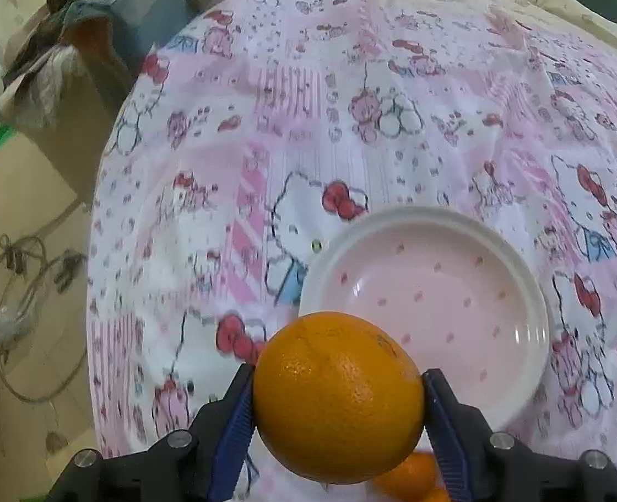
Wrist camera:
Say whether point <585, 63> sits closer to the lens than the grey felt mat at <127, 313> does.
Not in the image.
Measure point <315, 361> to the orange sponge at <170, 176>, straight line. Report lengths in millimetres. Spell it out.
Not in the image.
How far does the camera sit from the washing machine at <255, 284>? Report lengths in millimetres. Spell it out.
Washing machine not found.
